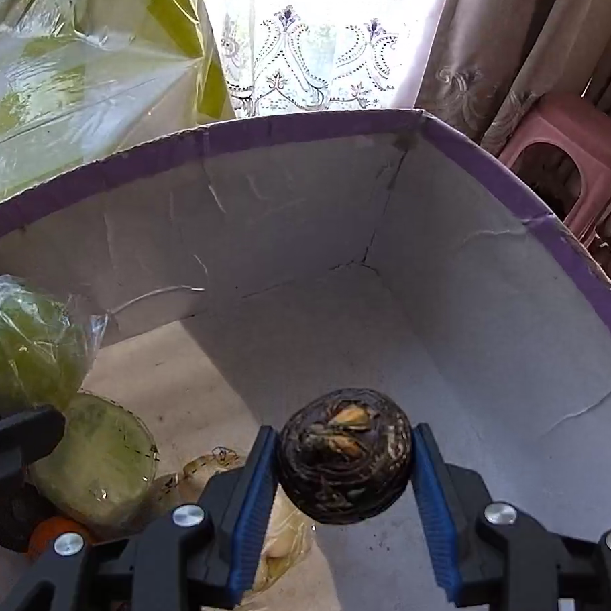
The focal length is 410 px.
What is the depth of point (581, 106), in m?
0.807
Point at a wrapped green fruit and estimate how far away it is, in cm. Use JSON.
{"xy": [13, 353], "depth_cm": 9.0}
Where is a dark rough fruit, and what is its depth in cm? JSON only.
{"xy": [344, 455], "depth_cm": 10.2}
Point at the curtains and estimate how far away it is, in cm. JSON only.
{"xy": [549, 9], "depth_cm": 56.2}
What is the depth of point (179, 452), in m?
0.187
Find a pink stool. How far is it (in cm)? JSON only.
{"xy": [599, 154], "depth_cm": 74.1}
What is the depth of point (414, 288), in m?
0.233
